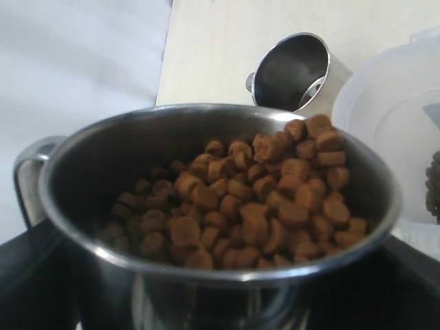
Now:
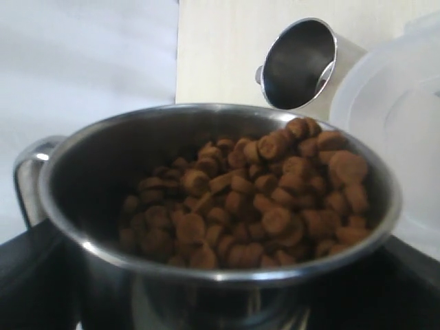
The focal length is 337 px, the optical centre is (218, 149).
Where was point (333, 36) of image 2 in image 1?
[327, 52]
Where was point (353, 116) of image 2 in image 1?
[352, 118]
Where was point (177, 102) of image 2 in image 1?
[159, 102]
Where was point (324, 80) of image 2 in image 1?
[309, 95]
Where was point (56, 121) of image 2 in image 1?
[32, 105]
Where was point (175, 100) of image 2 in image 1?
[157, 101]
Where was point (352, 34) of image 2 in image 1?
[340, 55]
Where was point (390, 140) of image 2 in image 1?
[380, 146]
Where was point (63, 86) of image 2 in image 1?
[44, 70]
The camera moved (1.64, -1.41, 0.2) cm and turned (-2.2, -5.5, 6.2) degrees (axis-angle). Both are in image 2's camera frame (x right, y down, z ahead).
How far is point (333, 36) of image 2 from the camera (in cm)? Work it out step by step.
Same point in image 1: (327, 52)
Lens distortion: small
Without the rotation = (327, 52) rotated by (2.2, 5.5, -6.2) degrees = (353, 20)
Disparity in x = 353 − 333 = 20 px
Pixels from centre = 353 − 218 = 135 px
Depth = (focal length × move right − pixels from centre × move ahead) ÷ disparity = (337 × 1.64 − 135 × 0.2) ÷ 20 = (552.68 − 27) ÷ 20 = 525.68 ÷ 20 = 26.3 cm
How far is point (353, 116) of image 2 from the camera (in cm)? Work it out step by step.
Same point in image 1: (352, 118)
Lens distortion: small
Without the rotation = (352, 118) rotated by (2.2, 5.5, -6.2) degrees = (387, 86)
Disparity in x = 387 − 353 = 34 px
Pixels from centre = 387 − 218 = 169 px
Depth = (focal length × move right − pixels from centre × move ahead) ÷ disparity = (337 × 1.64 − 169 × 0.2) ÷ 34 = (552.68 − 33.8) ÷ 34 = 518.88 ÷ 34 = 15.3 cm
